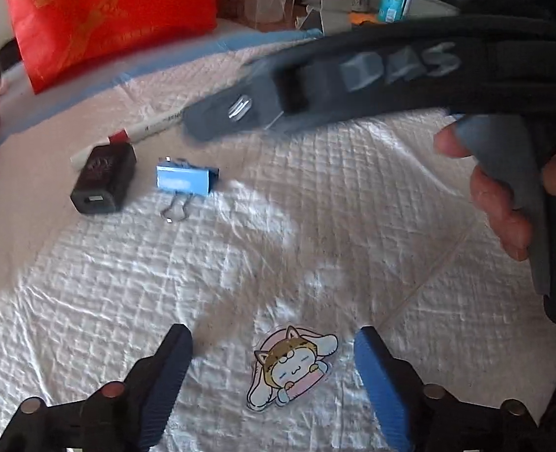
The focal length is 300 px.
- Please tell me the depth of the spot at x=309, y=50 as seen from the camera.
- ~53mm.
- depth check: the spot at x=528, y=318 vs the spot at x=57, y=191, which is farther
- The spot at x=57, y=191.
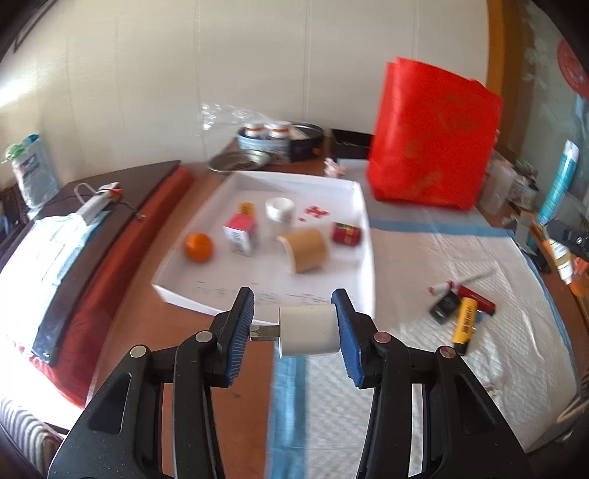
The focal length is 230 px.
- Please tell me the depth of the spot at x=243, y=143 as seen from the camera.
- ~572mm.
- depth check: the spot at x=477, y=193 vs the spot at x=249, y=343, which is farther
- The spot at x=477, y=193.
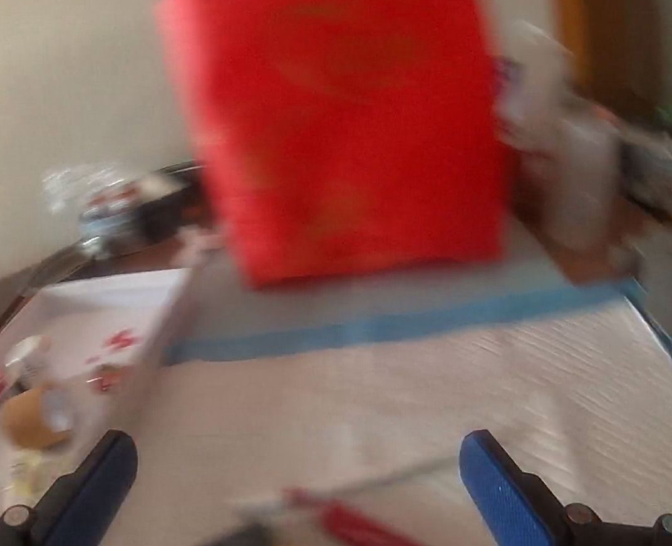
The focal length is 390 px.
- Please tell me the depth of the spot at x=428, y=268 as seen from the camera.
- ~379mm.
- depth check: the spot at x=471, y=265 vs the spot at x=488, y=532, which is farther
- The spot at x=471, y=265.
